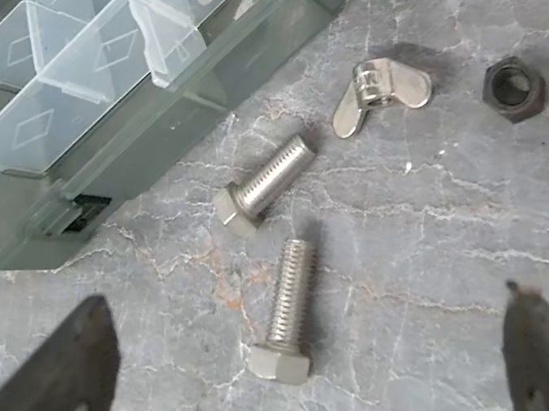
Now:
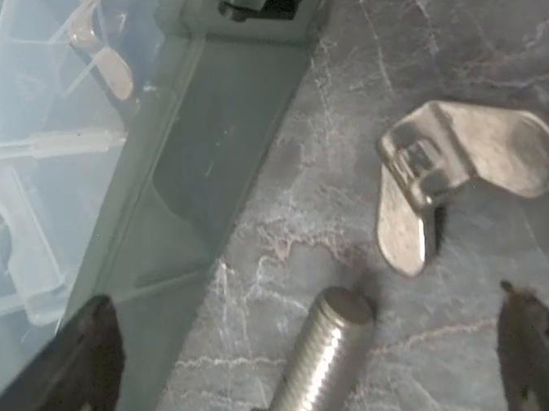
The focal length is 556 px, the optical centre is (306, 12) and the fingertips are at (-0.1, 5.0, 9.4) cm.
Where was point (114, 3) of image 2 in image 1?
out of view
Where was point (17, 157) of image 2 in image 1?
[148, 5]
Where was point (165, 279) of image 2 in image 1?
[210, 100]
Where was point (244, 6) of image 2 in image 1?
out of view
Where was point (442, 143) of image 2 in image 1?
[384, 75]
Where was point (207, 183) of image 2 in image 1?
[244, 71]
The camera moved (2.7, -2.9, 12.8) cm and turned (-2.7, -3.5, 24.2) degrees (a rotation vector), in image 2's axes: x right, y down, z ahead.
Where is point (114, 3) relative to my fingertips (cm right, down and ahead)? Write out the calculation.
Same point in image 1: out of view, so can't triangulate
Depth by eye ≈ 17.7 cm
Right of the camera = (x - centre x) × depth / focal length = (114 - 306) × 17.7 / 556 = -6.1 cm
Down from the camera = (y - centre y) × depth / focal length = (3 - 12) × 17.7 / 556 = -0.3 cm
Offset = (right, down, depth) - fingertips = (-6.1, -0.3, 17.7) - (-0.1, 5.0, 9.4) = (-6.0, -5.3, 8.3) cm
If I closed now, would that point be between the fingertips? no
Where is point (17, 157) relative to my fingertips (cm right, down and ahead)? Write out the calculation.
Same point in image 1: (148, 5)
Lens distortion: small
With the camera's turn undone = (148, 5) rotated by (2.7, 3.5, -24.2) degrees = (189, 37)
Disparity in x = 189 - 17 = 172 px
Pixels from centre = 189 - 306 = -117 px
Depth = (focal length × move right - pixels from centre × move ahead) / disparity = (556 × 2.7 - (-117) × 12.8) / 172 = (1501.2 - (-1497.6)) / 172 = 2998.8 / 172 = 17.4 cm
Right of the camera ≈ -9.1 cm
Down from the camera ≈ 4.3 cm
Offset = (right, down, depth) - fingertips = (-9.1, 4.3, 17.4) - (-0.1, 5.0, 9.4) = (-9.0, -0.7, 8.0) cm
If I closed now, would that point be between the fingertips? no
